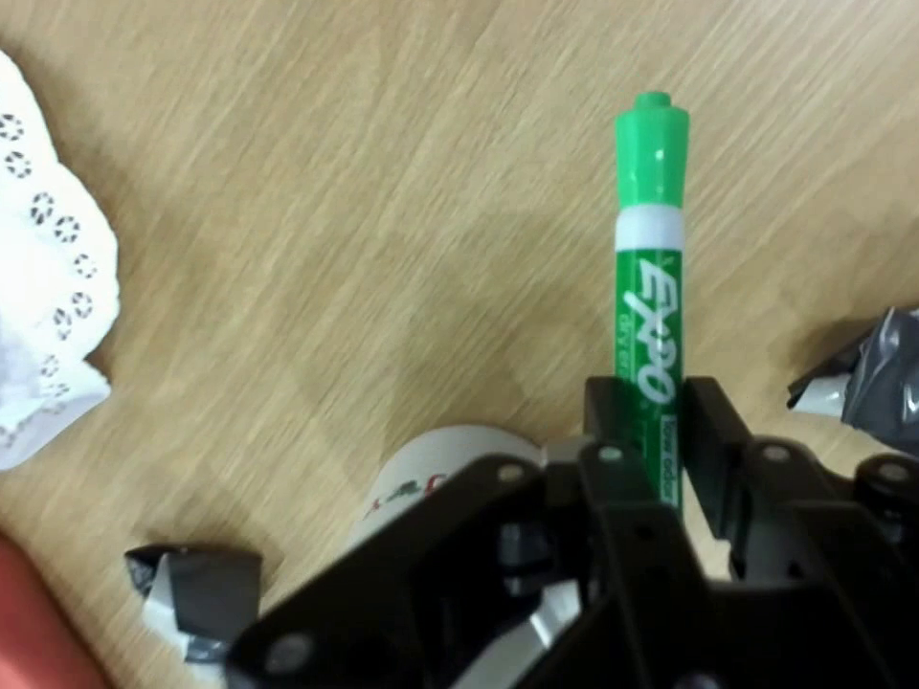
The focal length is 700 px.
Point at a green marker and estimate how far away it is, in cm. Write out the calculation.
Location: (651, 127)
Edge pixels: (616, 300), (682, 300)
Size in pixels = 682 - 616 = 66 px
Actual size: about 1.5 cm
Depth = focal length * actual size / size in pixels = 700 * 1.5 / 66 = 15.9 cm
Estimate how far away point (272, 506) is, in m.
0.344
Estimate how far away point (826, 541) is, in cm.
9.5
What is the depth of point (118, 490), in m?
0.347
